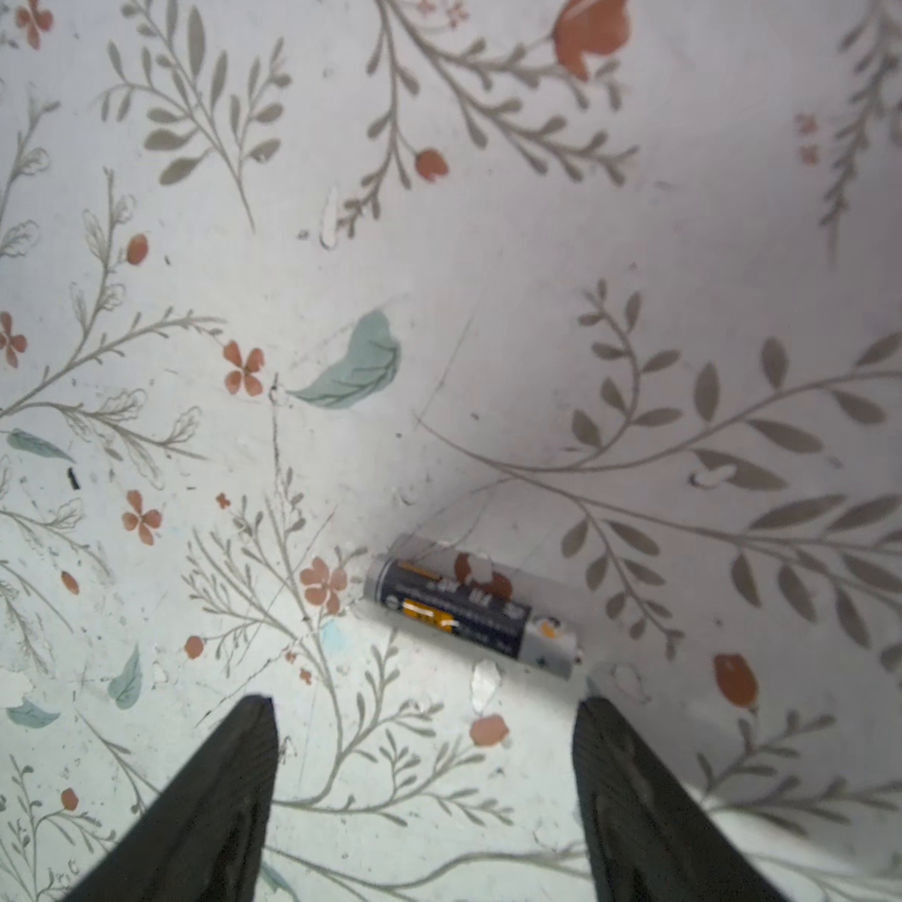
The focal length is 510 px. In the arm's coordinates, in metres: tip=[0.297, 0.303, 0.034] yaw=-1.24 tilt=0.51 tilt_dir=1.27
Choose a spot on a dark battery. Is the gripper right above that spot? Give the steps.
Dark battery: pixel (470, 613)
Going straight down, the gripper lands at: (451, 674)
Offset right in the picture ≈ 0.007 m
Offset up in the picture ≈ 0.019 m
Picture right, in the arm's axes = (cos(yaw), sin(yaw)) = (cos(-1.24), sin(-1.24)) = (0.325, -0.946)
Picture up, in the arm's axes = (-sin(yaw), cos(yaw)) = (0.946, 0.325)
Move = offset right × picture right + offset up × picture up = 0.007 × (0.325, -0.946) + 0.019 × (0.946, 0.325) = (0.020, 0.000) m
Target = tip + move = (0.297, 0.303) + (0.020, 0.000) = (0.317, 0.303) m
Length of the move = √(0.020² + 0.000²) = 0.02000 m
Lined up (within 0.02 m)? 0.02000 ≥ 0.02, so no
